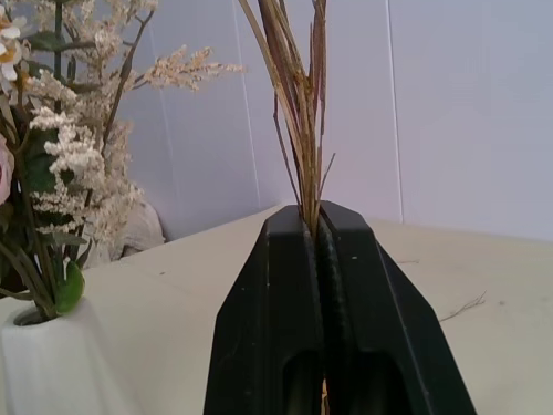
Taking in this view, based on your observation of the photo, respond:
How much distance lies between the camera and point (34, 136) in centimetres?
17.9

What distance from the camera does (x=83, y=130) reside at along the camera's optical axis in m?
0.184

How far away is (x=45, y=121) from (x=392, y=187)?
68.8 centimetres

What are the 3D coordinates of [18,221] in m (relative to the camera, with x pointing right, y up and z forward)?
(-0.115, -0.006, 0.193)

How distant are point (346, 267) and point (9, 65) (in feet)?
0.520

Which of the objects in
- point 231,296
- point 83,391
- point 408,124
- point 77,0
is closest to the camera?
point 231,296

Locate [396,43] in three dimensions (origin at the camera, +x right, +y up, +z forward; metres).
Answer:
(0.191, 0.262, 0.693)

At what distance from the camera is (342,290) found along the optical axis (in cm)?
6.6

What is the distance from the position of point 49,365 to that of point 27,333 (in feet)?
0.062

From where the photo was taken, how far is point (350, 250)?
73 millimetres

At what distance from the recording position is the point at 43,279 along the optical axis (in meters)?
0.205

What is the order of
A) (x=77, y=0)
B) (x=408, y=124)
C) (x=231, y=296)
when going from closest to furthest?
(x=231, y=296), (x=77, y=0), (x=408, y=124)

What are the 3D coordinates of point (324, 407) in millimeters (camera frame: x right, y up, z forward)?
(8, -33, 74)

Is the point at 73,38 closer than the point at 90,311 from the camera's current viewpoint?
Yes

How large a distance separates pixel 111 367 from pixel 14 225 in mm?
93

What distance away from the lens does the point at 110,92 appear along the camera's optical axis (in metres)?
0.196

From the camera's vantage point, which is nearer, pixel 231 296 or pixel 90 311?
pixel 231 296

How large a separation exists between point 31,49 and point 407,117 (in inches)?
24.93

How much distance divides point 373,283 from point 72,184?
16.2 centimetres

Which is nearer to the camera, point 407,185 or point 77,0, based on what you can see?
point 77,0

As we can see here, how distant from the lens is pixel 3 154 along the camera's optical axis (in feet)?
0.533

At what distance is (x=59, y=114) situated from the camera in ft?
0.588

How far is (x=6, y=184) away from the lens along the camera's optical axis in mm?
162
